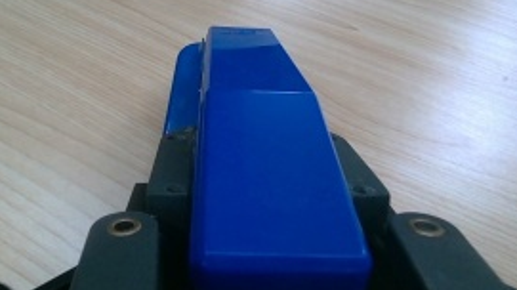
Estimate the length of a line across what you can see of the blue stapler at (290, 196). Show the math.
Physical size ≈ 2.8 cm
Edge pixels: (190, 201), (351, 194)
Apparent size = √((351 - 190)² + (201 - 194)²) = 161 px
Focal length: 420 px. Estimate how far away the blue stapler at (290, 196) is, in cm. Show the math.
Depth = focal length × physical size / apparent size = 420 × 2.8 / 161 = 7.3 cm
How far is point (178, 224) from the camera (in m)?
0.078
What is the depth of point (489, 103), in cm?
20.8
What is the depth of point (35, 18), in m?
0.230
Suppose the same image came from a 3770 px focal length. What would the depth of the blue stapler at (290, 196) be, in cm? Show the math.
Depth = focal length × physical size / apparent size = 3770 × 2.8 / 161 = 65.6 cm
